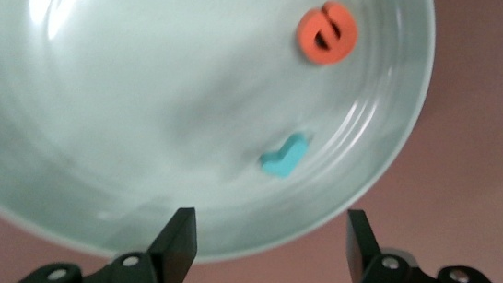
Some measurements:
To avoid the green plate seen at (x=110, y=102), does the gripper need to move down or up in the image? down
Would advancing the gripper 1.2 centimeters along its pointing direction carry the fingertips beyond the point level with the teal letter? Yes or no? No.
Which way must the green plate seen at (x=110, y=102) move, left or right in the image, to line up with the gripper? right
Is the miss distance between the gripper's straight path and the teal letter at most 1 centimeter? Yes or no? No.
